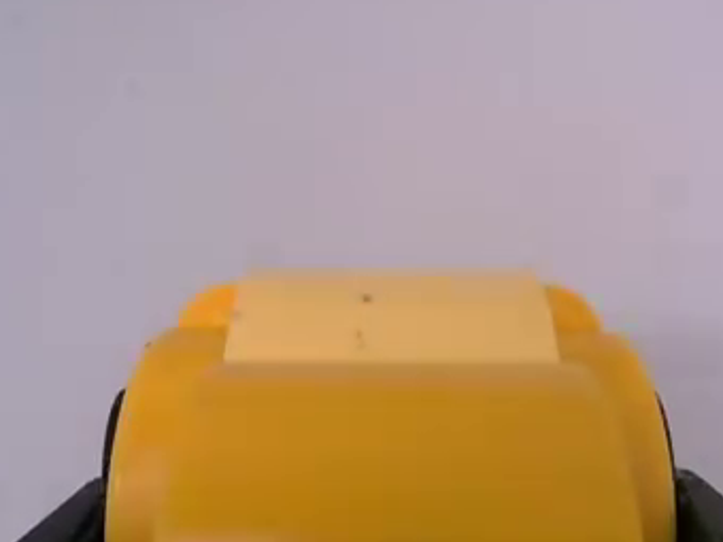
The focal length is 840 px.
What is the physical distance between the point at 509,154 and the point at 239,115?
0.047 m

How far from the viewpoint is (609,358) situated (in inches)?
3.28

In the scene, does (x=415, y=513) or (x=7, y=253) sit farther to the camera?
(x=7, y=253)

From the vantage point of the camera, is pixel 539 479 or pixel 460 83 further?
pixel 460 83

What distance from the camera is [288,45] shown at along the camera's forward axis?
14.9 centimetres

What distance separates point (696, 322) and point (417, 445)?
73mm

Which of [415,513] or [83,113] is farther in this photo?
[83,113]

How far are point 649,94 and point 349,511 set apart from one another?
10.3 centimetres

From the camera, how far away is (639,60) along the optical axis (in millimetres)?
143

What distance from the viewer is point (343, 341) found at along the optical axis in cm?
8.1

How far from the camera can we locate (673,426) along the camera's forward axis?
0.119m

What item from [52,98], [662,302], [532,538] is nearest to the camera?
[532,538]

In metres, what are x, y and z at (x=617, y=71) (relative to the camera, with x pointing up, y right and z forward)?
(0.035, 0.045, 0.143)

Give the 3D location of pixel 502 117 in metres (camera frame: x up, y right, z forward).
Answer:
(0.026, 0.024, 0.140)

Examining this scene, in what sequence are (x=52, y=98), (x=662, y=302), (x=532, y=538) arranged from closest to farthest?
(x=532, y=538) → (x=662, y=302) → (x=52, y=98)

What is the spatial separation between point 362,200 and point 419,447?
73mm

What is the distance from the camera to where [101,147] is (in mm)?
143

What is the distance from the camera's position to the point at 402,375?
0.244 ft

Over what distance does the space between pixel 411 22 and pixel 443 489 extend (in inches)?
4.09

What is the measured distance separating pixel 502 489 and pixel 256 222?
0.079 m

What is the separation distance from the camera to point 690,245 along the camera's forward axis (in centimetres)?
12.9

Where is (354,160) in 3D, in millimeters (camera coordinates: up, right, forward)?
(19, -1, 139)

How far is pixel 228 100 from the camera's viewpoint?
145mm
